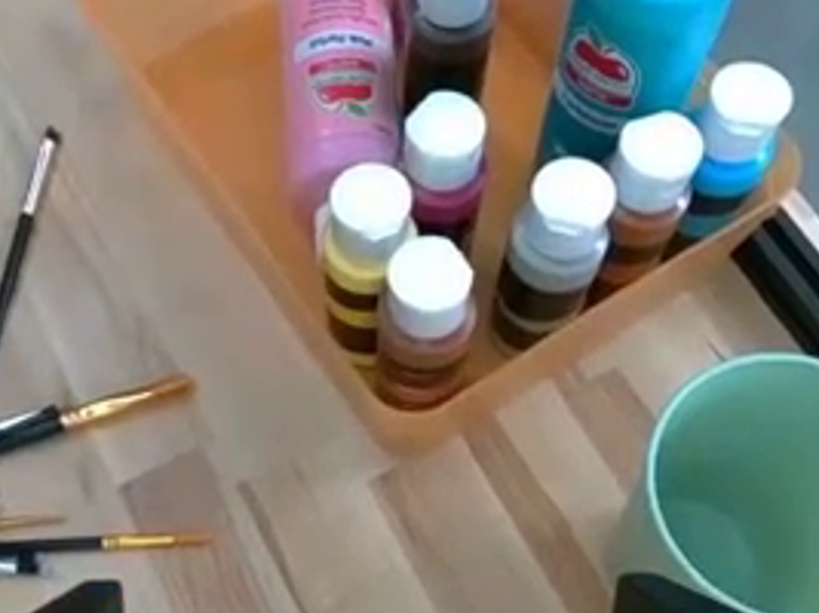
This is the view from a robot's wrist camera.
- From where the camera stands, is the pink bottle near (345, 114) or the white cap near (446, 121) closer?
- the white cap
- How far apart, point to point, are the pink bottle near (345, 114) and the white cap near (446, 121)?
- 76 millimetres
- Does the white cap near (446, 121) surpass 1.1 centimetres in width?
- yes
